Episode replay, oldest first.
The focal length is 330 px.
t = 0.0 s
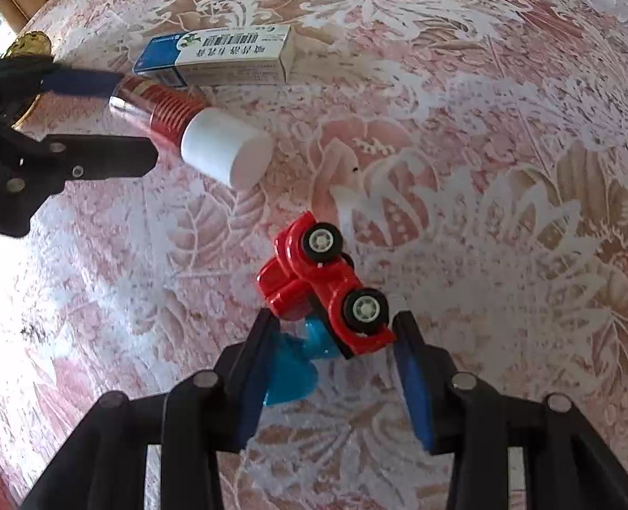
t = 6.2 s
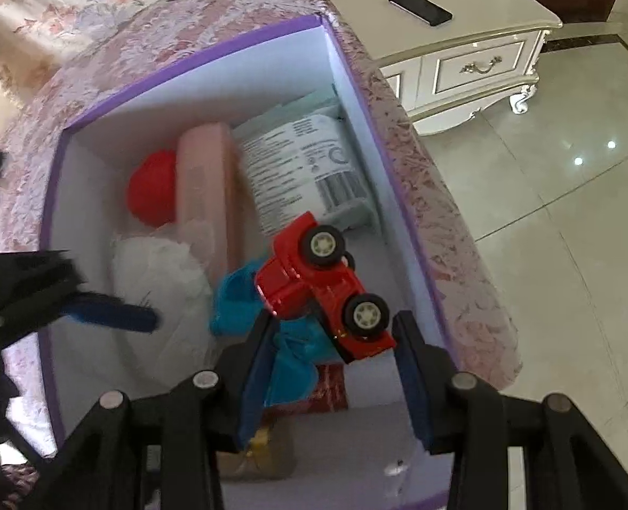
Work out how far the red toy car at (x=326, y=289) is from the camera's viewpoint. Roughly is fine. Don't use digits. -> four inches
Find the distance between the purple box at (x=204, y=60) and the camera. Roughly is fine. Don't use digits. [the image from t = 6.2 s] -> eight inches
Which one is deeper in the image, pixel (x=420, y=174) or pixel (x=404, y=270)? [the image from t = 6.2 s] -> pixel (x=420, y=174)
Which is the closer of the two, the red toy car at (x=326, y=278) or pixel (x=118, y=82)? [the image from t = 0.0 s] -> the red toy car at (x=326, y=278)
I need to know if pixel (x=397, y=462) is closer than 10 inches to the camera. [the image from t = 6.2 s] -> yep
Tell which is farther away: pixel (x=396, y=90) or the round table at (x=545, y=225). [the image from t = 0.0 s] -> pixel (x=396, y=90)
